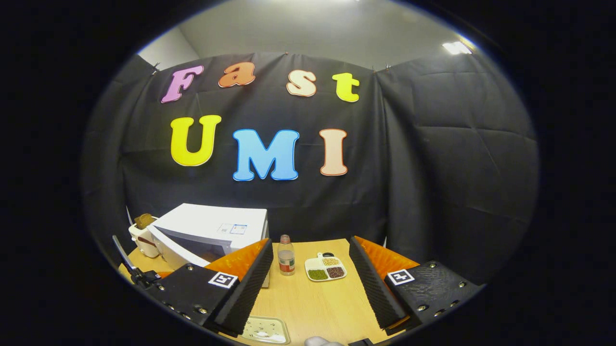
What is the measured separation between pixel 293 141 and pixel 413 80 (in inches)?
35.63

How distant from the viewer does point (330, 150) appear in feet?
2.84

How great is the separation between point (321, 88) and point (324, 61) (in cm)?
31.3

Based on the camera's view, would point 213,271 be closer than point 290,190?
Yes

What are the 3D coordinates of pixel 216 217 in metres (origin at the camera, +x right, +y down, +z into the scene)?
(-0.342, 0.175, 0.485)

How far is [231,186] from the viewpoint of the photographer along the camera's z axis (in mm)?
741

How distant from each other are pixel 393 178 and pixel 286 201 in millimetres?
639

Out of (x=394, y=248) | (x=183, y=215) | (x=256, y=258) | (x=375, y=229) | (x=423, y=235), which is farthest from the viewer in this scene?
(x=375, y=229)

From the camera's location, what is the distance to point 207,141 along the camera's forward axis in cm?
67.6

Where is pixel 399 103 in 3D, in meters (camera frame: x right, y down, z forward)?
(0.583, -0.532, 0.761)

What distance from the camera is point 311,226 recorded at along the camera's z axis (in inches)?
34.10

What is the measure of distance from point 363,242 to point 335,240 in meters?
0.75

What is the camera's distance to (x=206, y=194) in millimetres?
702

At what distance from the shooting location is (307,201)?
2.793ft

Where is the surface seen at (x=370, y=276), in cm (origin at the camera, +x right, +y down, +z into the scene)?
(4.2, 7.7, 7.9)

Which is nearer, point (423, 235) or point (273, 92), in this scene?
point (423, 235)

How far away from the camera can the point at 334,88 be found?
0.85 m

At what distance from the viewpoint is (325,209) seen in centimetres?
87.7

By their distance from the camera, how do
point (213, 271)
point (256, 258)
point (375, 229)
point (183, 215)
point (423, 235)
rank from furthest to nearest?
point (375, 229), point (423, 235), point (183, 215), point (256, 258), point (213, 271)

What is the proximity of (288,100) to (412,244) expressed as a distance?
1179mm

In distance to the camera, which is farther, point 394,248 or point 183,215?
point 394,248

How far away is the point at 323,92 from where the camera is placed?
0.83 metres

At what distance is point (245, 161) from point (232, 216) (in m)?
0.34
